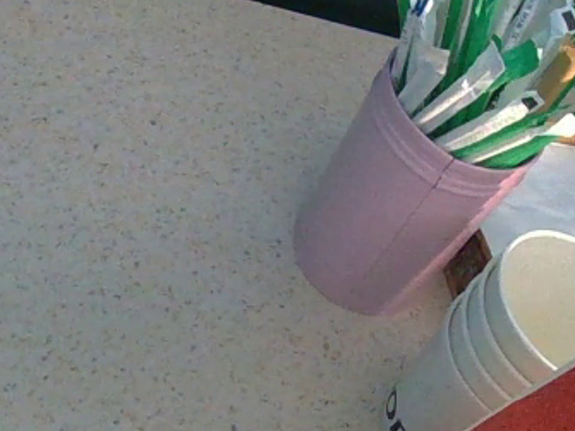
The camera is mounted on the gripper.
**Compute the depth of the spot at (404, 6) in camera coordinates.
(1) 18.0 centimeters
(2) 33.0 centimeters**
2

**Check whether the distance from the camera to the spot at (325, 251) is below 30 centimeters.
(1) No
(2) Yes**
1

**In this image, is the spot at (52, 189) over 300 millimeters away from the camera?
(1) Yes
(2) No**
1

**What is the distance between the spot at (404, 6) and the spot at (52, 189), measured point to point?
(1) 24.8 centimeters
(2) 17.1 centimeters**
1

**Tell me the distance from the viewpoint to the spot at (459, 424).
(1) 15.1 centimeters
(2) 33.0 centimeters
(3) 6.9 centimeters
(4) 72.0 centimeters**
2

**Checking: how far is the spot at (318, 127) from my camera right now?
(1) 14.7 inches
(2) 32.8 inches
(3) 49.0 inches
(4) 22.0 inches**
4

